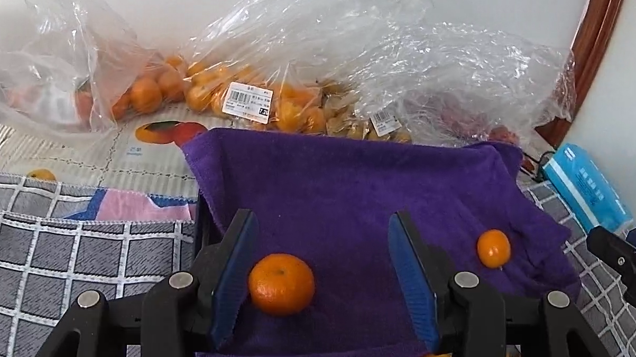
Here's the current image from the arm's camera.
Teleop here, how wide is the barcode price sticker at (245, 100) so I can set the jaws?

Approx. 36 mm

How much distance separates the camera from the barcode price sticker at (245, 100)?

Approx. 350 mm

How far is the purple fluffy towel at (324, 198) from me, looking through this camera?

Approx. 291 mm

